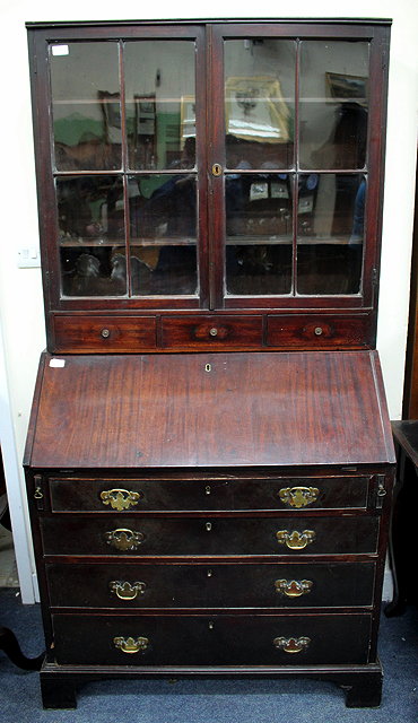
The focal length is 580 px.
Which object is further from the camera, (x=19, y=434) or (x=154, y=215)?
(x=19, y=434)

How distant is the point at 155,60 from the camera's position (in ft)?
5.69

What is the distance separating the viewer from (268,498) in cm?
177

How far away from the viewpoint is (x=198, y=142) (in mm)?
1765

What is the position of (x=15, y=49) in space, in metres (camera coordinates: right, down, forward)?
(-0.65, -1.06, 1.97)

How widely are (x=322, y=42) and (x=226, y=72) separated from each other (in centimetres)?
29

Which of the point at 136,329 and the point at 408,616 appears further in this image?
the point at 408,616

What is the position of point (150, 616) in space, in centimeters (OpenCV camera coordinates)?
(-19, 83, 189)

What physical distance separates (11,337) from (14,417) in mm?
327

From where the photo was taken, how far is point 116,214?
73.0 inches

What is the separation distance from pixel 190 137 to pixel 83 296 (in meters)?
0.60

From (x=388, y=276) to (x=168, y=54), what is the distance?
106 centimetres

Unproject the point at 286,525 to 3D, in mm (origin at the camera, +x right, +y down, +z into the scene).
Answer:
(239, 508, 1801)

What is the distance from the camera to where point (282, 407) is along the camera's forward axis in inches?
72.2

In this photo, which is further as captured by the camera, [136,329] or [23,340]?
[23,340]

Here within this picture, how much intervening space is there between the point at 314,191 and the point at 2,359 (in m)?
1.29

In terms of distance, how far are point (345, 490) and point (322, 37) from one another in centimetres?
134

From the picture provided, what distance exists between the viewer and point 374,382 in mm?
1866

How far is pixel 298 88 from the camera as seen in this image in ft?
5.70

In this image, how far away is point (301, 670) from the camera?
1.92 metres

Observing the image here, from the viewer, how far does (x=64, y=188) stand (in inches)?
71.7
